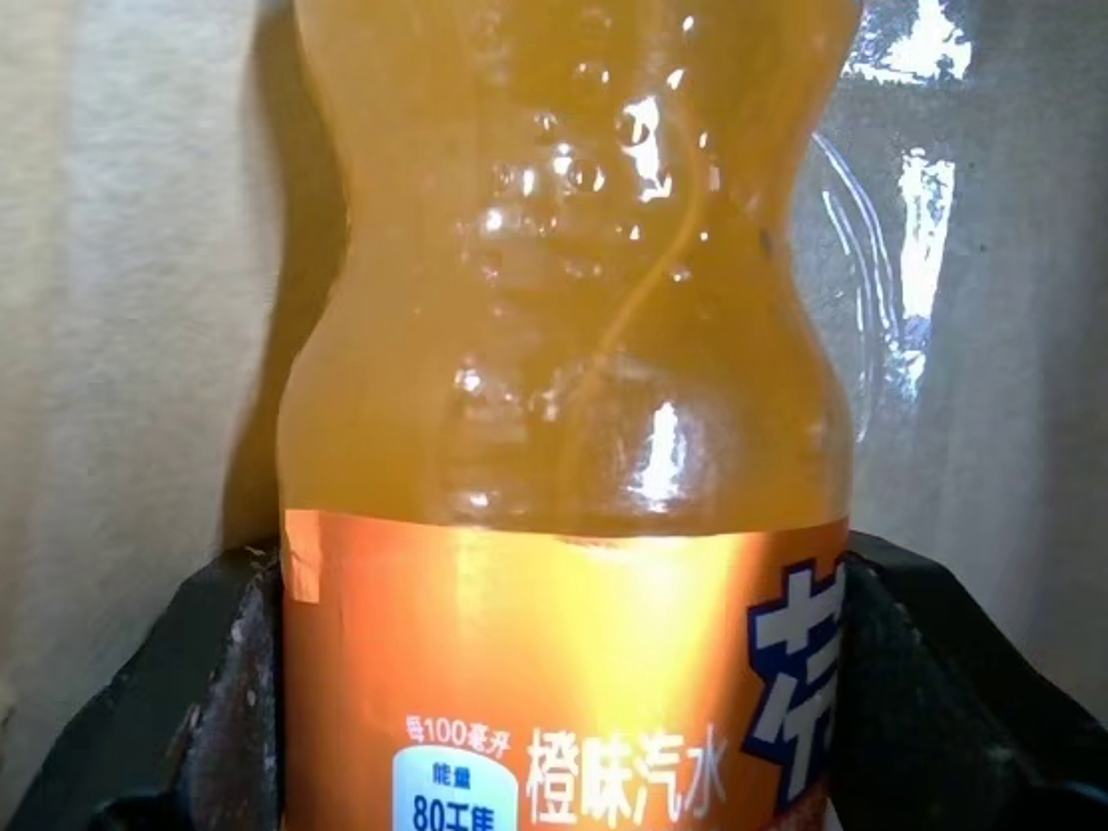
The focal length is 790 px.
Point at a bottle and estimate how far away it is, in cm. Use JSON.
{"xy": [564, 423], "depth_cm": 6.5}
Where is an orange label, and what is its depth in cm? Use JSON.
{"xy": [560, 738], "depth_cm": 6.4}
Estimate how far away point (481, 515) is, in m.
0.07
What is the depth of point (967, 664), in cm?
6.5
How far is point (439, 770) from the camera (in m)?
0.07
